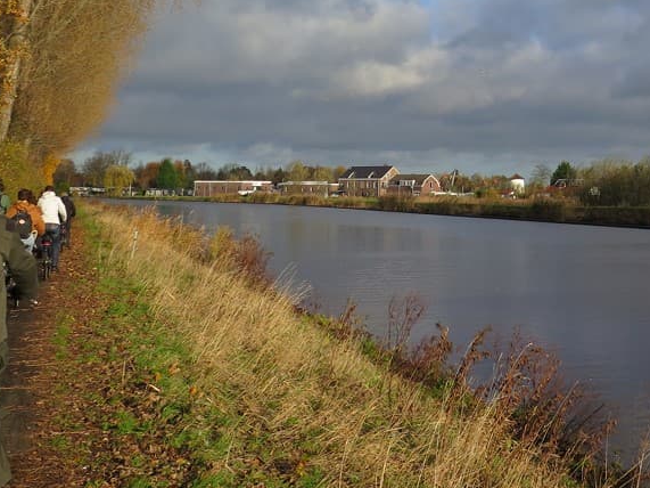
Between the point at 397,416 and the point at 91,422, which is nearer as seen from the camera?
the point at 91,422

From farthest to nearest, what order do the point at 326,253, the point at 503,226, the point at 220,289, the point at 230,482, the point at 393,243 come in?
the point at 503,226 → the point at 393,243 → the point at 326,253 → the point at 220,289 → the point at 230,482

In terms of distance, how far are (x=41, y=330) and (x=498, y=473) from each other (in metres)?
5.54

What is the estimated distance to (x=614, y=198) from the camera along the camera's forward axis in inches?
2746

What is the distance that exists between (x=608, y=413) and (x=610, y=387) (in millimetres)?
1439

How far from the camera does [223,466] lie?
4.65m

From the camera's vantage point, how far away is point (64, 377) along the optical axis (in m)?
6.47

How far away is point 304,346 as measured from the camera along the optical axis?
33.3 ft

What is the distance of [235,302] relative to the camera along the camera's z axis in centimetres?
1150

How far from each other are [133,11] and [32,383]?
61.5 feet

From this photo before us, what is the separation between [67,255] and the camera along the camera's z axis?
57.9 ft

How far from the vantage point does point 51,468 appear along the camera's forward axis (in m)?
4.48

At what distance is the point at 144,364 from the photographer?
6999mm

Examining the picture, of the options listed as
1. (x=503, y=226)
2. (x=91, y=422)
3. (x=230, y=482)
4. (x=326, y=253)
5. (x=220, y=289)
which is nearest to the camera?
(x=230, y=482)

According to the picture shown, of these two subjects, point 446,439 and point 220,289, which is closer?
point 446,439

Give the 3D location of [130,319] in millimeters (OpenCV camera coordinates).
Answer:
(-2627, 1022, 9379)

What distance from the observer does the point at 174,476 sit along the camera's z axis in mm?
4510

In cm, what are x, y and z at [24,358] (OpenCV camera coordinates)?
(-309, 118, 710)

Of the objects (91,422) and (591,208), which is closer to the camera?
(91,422)

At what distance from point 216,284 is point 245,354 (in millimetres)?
5100

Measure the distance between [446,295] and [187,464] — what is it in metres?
15.2

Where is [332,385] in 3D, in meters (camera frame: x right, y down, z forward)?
(0.09, 1.72, 8.52)

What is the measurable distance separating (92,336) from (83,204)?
47395mm
